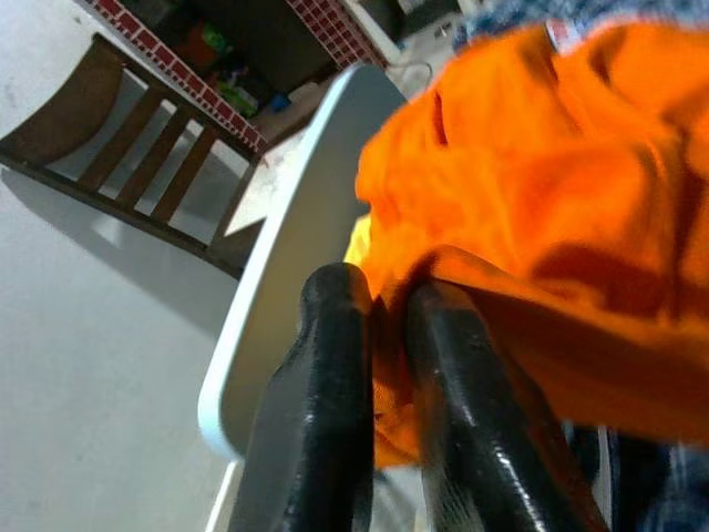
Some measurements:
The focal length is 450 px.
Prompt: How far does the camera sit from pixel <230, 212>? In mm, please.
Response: Roughly 1066 mm.

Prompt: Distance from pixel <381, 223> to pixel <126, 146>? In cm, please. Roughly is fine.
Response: Roughly 97 cm.

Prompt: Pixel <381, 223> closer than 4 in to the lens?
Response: No.

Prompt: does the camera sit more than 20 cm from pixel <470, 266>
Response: No.

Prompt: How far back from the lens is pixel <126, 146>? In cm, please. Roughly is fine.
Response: Roughly 102 cm.

